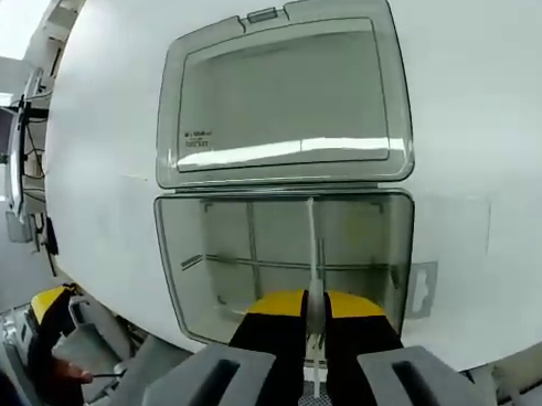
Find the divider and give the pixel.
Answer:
[315, 249]

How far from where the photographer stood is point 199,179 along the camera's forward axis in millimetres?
151

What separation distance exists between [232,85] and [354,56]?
0.271 feet

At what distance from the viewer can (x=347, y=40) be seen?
0.370ft

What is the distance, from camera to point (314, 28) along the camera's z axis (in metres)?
0.117

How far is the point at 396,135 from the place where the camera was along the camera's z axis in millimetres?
104

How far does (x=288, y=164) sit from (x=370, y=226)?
7.0 cm

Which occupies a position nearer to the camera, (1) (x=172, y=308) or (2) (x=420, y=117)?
(2) (x=420, y=117)

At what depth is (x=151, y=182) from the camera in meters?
0.215

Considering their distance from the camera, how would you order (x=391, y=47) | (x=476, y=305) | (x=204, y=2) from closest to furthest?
(x=391, y=47) < (x=476, y=305) < (x=204, y=2)

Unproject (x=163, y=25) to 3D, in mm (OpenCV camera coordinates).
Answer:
(-140, -204, 196)

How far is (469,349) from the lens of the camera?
12.3 centimetres

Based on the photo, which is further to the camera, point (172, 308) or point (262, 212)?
point (172, 308)

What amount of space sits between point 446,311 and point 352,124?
16.3 centimetres

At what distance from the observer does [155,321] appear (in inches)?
9.92

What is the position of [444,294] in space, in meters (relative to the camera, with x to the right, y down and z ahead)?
(0.128, 0.074, 0.132)

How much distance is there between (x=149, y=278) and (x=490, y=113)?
14.37 inches

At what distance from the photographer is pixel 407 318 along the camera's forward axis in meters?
0.104
